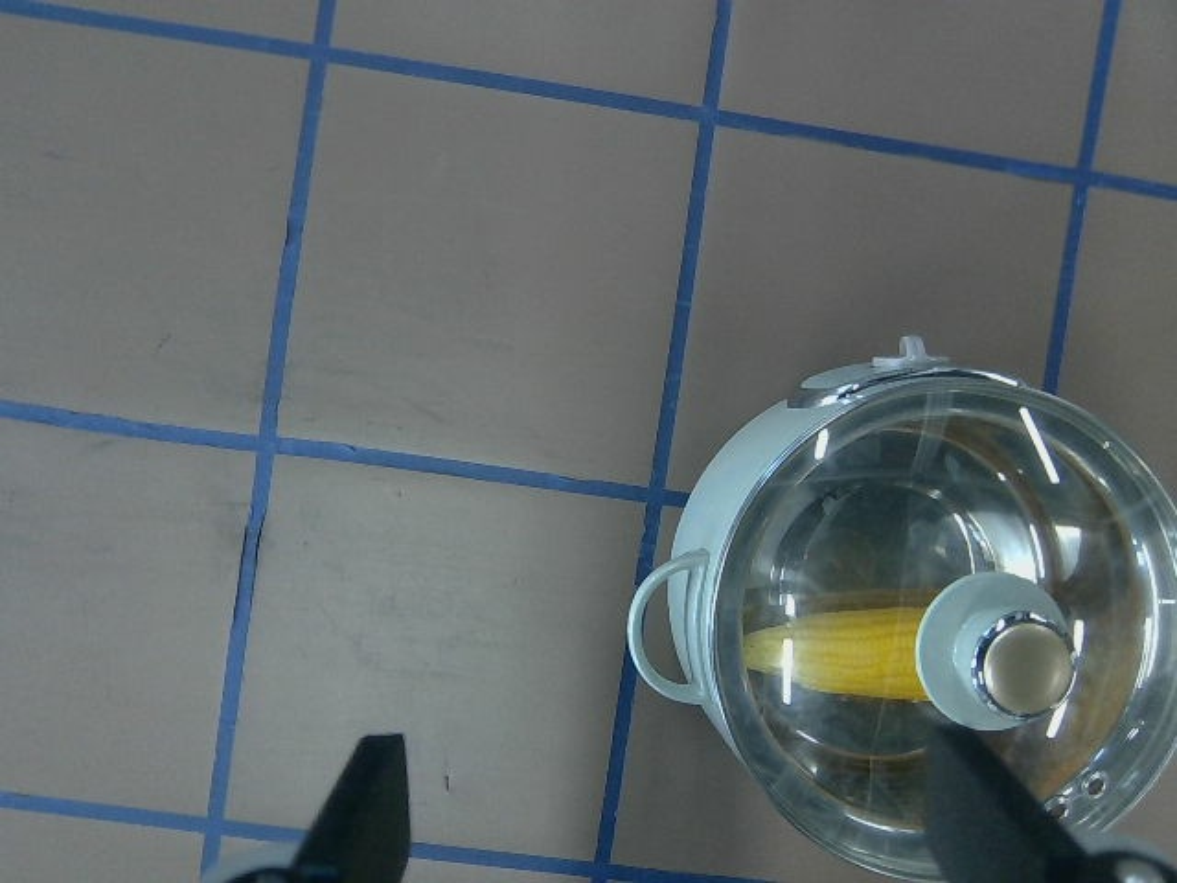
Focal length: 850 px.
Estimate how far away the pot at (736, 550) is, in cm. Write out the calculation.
Actual span ≈ 23.9 cm
Opposite edges: (768, 791), (1115, 434)
Apparent span = √((1115 − 768)² + (791 − 434)²) = 498 px
Distance from the camera = focal length × actual span / apparent span = 850 × 23.9 / 498 = 40.8 cm
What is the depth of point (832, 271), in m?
0.534
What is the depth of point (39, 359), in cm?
51.2
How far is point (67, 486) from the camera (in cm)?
51.4
